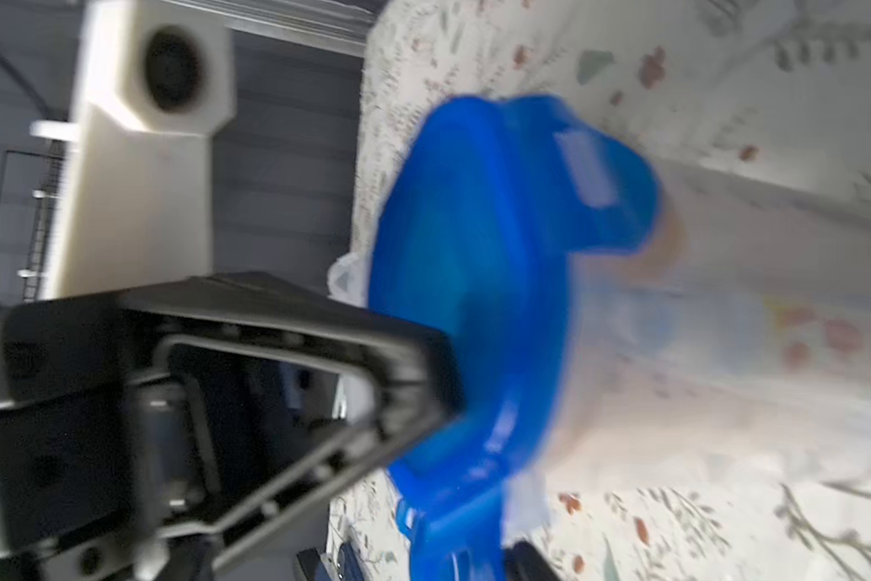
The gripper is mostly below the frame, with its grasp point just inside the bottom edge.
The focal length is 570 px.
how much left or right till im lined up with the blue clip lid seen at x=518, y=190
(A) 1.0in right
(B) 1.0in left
(A)
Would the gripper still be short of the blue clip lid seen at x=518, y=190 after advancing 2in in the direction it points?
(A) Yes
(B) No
(B)
